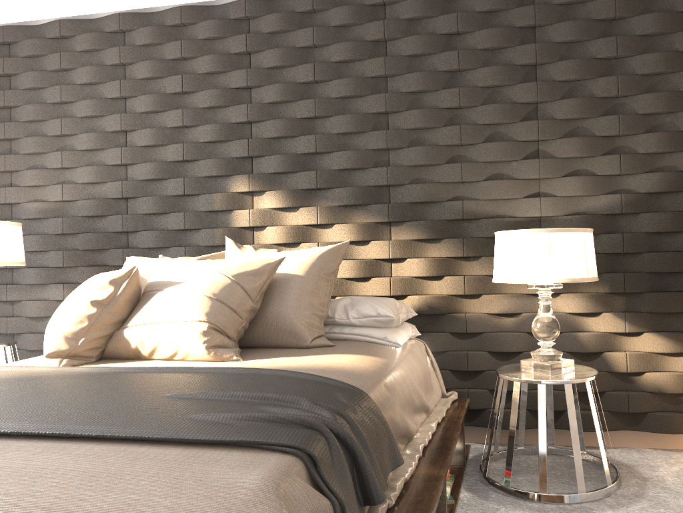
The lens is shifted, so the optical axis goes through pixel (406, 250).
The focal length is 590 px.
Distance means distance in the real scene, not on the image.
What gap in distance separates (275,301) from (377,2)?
176 centimetres

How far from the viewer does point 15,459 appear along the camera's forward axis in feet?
4.10

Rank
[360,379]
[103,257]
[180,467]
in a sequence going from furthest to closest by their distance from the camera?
[103,257], [360,379], [180,467]

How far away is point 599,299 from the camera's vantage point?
2.97 meters

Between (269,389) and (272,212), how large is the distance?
5.85ft

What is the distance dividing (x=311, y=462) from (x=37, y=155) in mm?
3270

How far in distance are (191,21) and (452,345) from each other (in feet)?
7.79

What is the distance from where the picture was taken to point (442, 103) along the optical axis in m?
3.13

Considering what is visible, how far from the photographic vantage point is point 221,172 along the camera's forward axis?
11.0ft

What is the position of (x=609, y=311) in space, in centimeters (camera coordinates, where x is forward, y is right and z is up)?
(298, 103, -31)

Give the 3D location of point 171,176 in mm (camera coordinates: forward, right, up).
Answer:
(3418, -1368, 430)

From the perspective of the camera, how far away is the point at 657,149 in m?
2.92

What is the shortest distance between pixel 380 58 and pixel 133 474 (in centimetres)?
253

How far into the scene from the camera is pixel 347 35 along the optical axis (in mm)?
3254

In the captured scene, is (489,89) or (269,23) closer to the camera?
(489,89)

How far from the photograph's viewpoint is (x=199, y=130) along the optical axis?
11.1 feet

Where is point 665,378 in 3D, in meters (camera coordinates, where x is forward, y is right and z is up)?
(2.90, 1.28, -0.63)

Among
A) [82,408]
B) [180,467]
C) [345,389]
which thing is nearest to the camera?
[180,467]

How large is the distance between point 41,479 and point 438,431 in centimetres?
158

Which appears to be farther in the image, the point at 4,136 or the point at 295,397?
the point at 4,136

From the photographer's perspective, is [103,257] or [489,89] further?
[103,257]

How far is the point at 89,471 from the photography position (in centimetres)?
120

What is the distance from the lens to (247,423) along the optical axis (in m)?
1.39
